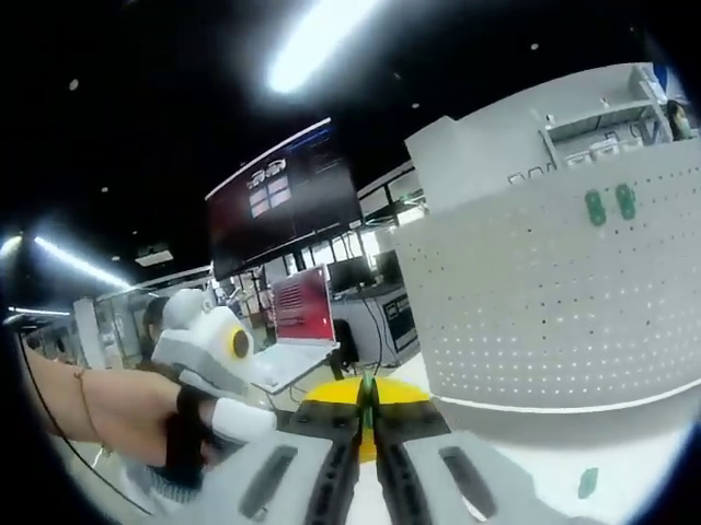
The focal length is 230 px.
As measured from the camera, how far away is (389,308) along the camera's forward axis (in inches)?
100.62

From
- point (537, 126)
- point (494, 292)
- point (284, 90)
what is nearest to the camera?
point (494, 292)

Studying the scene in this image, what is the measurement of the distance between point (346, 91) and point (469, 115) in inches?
61.97

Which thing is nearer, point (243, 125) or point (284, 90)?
point (284, 90)

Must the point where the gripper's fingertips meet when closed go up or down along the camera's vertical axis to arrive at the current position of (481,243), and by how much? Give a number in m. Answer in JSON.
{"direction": "up", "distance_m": 0.092}

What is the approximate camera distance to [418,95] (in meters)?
1.961

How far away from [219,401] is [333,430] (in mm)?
72

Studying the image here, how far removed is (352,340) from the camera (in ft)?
8.889

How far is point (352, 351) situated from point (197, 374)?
2.719 m

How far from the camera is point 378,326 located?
101.36 inches

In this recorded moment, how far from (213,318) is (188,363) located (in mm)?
44

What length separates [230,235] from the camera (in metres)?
0.705

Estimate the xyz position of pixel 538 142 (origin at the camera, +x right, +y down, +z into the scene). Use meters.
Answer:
(1.931, -1.408, 1.745)

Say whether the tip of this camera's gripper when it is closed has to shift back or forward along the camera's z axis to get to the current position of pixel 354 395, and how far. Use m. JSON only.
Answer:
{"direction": "back", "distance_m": 0.044}

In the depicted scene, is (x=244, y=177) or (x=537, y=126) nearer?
(x=244, y=177)

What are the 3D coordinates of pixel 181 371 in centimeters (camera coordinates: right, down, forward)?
(-10.9, 6.1, 9.5)

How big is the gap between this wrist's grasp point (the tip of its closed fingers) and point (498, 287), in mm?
251

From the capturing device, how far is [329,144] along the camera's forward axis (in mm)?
583

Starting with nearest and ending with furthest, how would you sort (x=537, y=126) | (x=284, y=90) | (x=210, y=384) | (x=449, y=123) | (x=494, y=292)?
(x=210, y=384) < (x=494, y=292) < (x=284, y=90) < (x=537, y=126) < (x=449, y=123)

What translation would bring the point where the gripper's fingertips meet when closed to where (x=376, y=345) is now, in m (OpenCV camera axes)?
(0.122, 0.823, 2.449)

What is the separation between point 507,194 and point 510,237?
0.060 metres

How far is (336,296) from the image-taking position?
3022 millimetres

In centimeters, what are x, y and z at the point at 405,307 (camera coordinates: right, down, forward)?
(48.9, 46.3, 270.8)

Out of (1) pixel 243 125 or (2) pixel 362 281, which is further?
(2) pixel 362 281

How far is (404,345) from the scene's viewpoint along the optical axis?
102.39 inches

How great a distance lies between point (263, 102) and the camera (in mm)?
1616

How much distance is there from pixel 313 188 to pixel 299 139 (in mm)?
182
